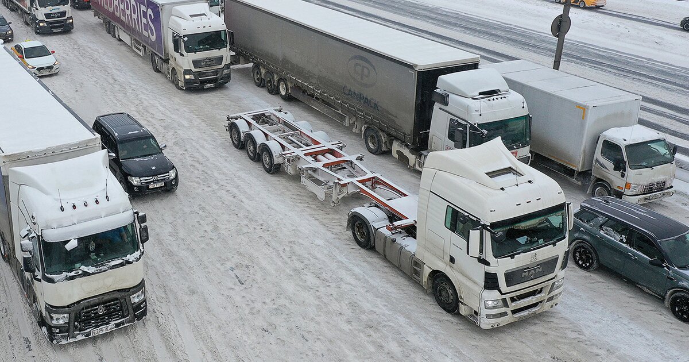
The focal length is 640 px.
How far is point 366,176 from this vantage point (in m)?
17.0

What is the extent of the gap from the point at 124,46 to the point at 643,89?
82.3ft

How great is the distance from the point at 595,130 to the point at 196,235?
37.2 feet

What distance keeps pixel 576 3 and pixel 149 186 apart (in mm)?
35837

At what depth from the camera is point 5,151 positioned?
12281 mm

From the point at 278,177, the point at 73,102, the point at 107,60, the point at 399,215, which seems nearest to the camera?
the point at 399,215

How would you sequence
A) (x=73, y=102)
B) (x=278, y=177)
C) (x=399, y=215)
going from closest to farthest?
(x=399, y=215), (x=278, y=177), (x=73, y=102)

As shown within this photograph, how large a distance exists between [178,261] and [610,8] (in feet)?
127

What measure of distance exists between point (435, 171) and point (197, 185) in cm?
836

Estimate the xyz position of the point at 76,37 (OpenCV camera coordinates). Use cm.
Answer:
(-1443, -770, 3431)

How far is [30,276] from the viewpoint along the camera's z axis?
39.4ft

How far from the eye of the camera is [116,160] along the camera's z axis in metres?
17.9

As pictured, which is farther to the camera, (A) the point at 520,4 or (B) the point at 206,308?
(A) the point at 520,4

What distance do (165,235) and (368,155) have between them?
7.73m

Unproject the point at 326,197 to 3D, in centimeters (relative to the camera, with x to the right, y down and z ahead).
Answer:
(-51, 48, 1812)

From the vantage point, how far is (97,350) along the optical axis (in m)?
12.0

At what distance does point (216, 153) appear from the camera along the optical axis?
2077cm

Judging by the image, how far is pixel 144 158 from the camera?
59.1ft

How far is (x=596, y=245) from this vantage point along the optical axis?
577 inches

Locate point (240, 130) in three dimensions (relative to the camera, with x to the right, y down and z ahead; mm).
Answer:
(-3329, -1614, 20500)

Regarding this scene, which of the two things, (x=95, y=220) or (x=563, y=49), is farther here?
(x=563, y=49)

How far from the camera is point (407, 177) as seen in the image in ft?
64.6

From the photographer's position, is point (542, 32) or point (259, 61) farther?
point (542, 32)
